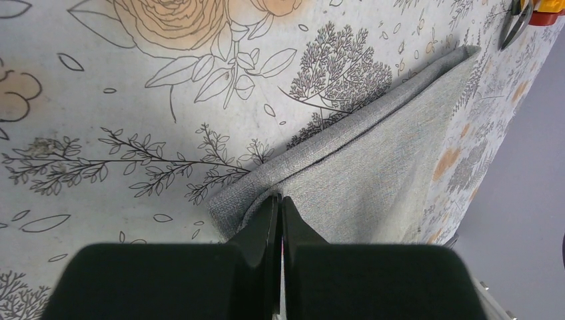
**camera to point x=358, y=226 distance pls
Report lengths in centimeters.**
about 22.9 cm

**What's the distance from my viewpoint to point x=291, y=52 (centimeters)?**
about 12.1 cm

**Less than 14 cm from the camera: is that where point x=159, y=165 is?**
yes

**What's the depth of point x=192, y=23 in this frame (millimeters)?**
about 89 mm

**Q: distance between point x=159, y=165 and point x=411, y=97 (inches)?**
about 6.5 in

